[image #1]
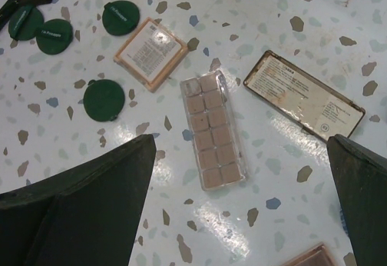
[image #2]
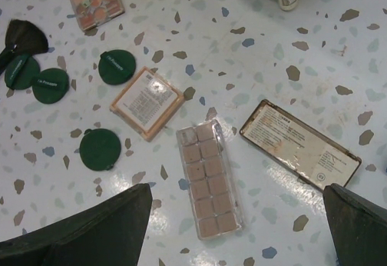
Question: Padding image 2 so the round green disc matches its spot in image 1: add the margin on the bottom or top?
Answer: bottom

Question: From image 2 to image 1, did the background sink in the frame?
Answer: no

